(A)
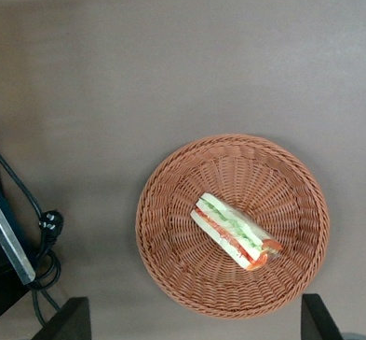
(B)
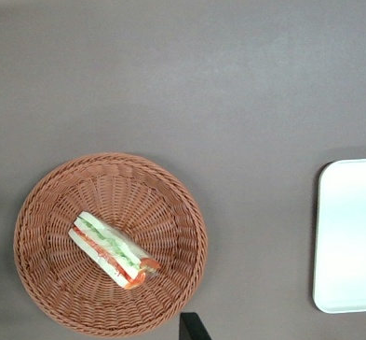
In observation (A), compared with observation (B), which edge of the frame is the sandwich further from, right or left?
Left
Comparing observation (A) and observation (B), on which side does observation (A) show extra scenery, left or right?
Left
